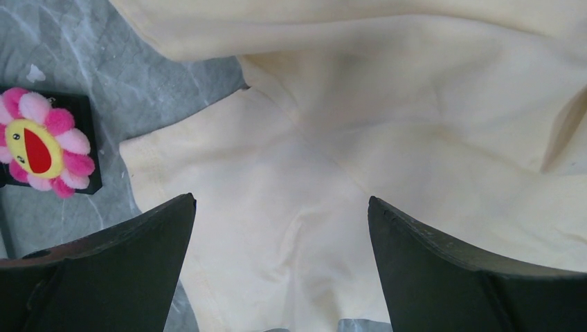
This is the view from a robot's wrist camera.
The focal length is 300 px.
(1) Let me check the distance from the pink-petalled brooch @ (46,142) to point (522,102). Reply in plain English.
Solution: 27.8 cm
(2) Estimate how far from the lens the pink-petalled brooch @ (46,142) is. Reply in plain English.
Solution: I'd say 17.8 cm.
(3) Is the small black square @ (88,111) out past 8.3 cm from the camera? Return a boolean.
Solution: True
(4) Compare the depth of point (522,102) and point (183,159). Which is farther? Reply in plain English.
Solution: Point (183,159) is further away.
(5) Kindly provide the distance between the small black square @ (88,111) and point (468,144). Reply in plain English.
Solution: roughly 24.7 cm
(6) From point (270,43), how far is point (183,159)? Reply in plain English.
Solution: Approximately 9.6 cm.
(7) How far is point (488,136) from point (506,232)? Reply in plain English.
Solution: roughly 7.6 cm
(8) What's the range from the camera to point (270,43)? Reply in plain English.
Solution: The camera is 16.8 cm from point (270,43).
